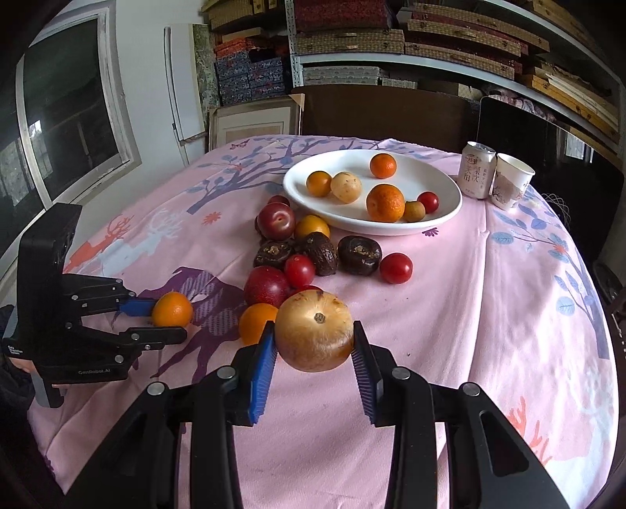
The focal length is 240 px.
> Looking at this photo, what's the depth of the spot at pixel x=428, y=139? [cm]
92.0 centimeters.
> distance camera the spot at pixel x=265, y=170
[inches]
17.3 inches.
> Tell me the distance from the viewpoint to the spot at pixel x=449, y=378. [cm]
14.6 centimeters.
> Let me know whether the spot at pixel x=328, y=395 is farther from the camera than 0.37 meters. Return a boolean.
False
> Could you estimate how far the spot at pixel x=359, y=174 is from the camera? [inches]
15.4 inches.
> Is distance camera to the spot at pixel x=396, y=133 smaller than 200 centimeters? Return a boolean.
True
